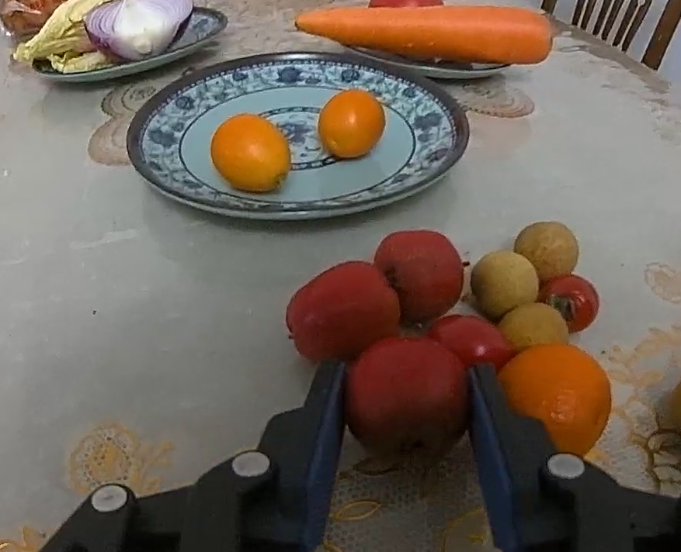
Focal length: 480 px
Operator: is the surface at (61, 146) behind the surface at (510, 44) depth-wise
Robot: no
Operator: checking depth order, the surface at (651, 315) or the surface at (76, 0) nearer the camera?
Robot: the surface at (651, 315)
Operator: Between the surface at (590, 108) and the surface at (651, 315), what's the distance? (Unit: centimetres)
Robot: ~21.8 cm
